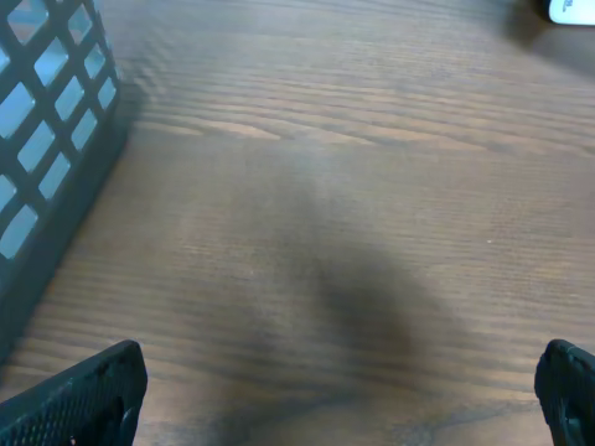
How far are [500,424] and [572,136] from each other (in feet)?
0.77

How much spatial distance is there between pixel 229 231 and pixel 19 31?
14.2 cm

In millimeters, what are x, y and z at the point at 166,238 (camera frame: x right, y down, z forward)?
(-81, 10, 260)

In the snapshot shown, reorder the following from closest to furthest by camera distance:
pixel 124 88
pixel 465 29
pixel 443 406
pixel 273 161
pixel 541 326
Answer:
pixel 443 406 < pixel 541 326 < pixel 273 161 < pixel 124 88 < pixel 465 29

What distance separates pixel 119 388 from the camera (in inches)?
3.52

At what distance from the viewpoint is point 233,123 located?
1.044 ft

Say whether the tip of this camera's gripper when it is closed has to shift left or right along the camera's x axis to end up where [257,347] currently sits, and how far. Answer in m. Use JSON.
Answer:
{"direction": "left", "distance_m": 0.029}

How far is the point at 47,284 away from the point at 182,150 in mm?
122

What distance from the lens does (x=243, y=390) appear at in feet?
0.68

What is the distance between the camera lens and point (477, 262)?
242mm

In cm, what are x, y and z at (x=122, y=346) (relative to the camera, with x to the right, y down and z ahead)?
(-3.9, 2.7, 9.3)

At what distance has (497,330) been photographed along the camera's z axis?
0.22m

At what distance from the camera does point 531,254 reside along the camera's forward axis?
243mm

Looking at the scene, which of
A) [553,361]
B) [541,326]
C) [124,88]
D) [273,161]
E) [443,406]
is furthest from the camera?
[124,88]

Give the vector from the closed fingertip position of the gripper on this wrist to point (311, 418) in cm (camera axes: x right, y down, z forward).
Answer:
(-0.1, 6.2, 10.2)

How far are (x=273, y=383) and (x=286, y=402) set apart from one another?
0.01 m

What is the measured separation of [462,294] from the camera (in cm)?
23.0

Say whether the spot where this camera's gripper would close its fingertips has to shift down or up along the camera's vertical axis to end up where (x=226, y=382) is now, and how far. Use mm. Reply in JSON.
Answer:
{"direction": "down", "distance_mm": 47}

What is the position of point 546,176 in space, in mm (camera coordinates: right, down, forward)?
(183, -34, 279)

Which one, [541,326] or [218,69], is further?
[218,69]

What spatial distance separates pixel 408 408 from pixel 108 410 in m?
0.16

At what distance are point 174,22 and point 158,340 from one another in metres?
0.32

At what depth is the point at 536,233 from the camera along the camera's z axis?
9.91 inches

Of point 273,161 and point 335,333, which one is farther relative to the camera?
point 273,161

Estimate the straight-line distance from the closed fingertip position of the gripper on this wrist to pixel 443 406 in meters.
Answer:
0.14

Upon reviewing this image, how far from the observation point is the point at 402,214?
0.866 ft
